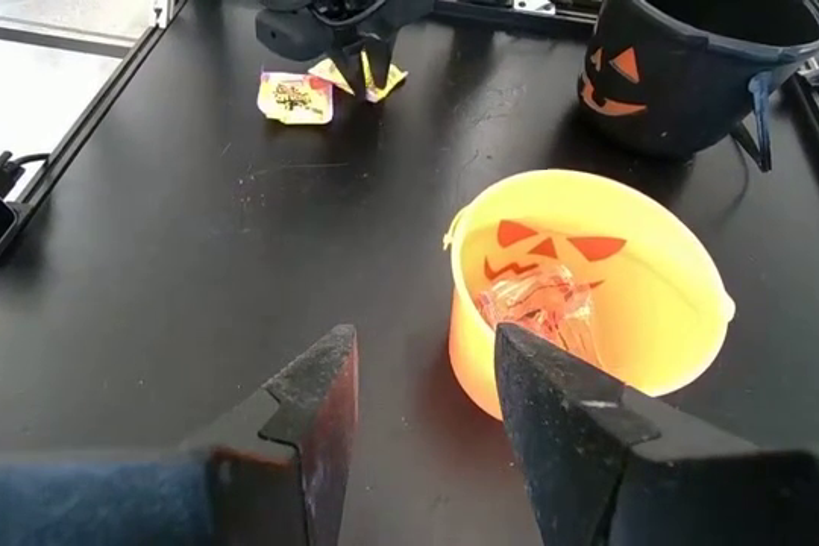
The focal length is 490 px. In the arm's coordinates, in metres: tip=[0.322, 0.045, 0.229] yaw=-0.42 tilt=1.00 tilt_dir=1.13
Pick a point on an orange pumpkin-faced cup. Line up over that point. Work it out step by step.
Orange pumpkin-faced cup: at (557, 217)
Spot straight below the gripper: (377, 528)
Offset right in the picture ≈ 0.115 m
Offset up in the picture ≈ 0.173 m
Picture right, in the arm's axes = (cos(yaw), sin(yaw)) = (cos(-0.42), sin(-0.42)) = (0.913, -0.408)
Picture up, in the arm's axes = (-sin(yaw), cos(yaw)) = (0.408, 0.913)
Move = offset right × picture right + offset up × picture up = 0.115 × (0.913, -0.408) + 0.173 × (0.408, 0.913) = (0.176, 0.111) m
Target = tip + move = (0.322, 0.045) + (0.176, 0.111) = (0.498, 0.156) m
Distance to move = √(0.176² + 0.111²) = 0.208 m
Lined up before the move (within 0.02 m)? 0.208 ≥ 0.02, so no
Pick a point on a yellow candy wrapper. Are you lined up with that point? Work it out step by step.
Yellow candy wrapper: at (294, 100)
Spot straight below the gripper: (377, 528)
Offset right in the picture ≈ -0.085 m
Offset up in the picture ≈ 0.373 m
Picture right, in the arm's axes = (cos(yaw), sin(yaw)) = (cos(-0.42), sin(-0.42)) = (0.913, -0.408)
Picture up, in the arm's axes = (-sin(yaw), cos(yaw)) = (0.408, 0.913)
Move = offset right × picture right + offset up × picture up = -0.085 × (0.913, -0.408) + 0.373 × (0.408, 0.913) = (0.075, 0.375) m
Target = tip + move = (0.322, 0.045) + (0.075, 0.375) = (0.397, 0.420) m
Distance to move = √(0.075² + 0.375²) = 0.382 m
Lined up (within 0.02 m)? 0.382 ≥ 0.02, so no
